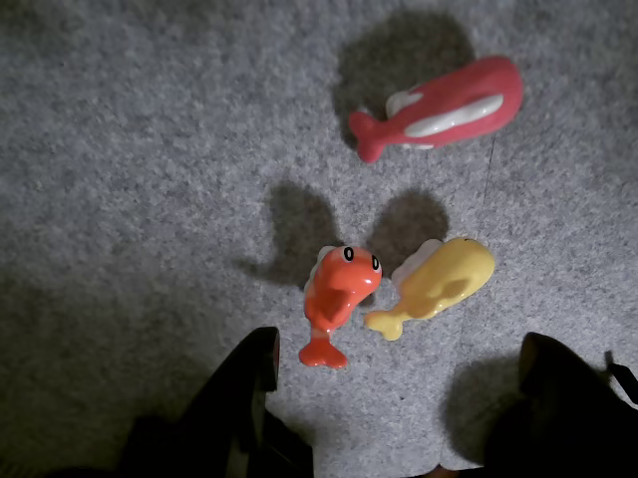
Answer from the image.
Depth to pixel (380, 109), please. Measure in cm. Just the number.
14.6
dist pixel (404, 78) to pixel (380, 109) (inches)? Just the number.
0.8
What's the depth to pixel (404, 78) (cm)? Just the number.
14.0
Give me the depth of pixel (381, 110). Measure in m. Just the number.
0.146
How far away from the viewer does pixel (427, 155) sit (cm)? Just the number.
16.1
